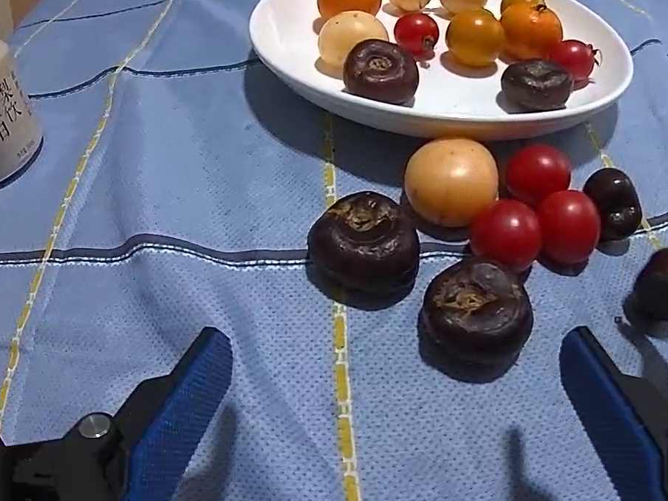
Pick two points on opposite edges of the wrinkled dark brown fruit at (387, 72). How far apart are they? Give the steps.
Actual size ~ 4.1 cm
Edge pixels: (344, 61), (418, 80)
Size in pixels = sqrt((418 - 344)**2 + (80 - 61)**2) = 76 px
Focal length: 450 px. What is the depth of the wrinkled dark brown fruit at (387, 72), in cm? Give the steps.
Distance = focal length * actual size / size in pixels = 450 * 4.1 / 76 = 24.3 cm
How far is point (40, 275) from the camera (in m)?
0.169
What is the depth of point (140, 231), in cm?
18.3
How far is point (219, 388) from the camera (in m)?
0.107
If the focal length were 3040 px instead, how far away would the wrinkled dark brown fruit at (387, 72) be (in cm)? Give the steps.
Distance = focal length * actual size / size in pixels = 3040 * 4.1 / 76 = 164.0 cm
